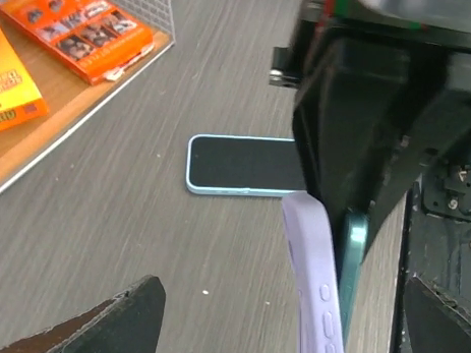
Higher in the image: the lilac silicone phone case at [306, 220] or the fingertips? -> In the image, the lilac silicone phone case at [306, 220] appears higher than the fingertips.
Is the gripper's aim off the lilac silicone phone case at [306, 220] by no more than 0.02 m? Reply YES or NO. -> YES
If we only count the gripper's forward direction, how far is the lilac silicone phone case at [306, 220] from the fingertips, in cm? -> 3.6 cm along the approach axis.
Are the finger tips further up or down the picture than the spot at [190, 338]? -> The finger tips are further up in the picture.
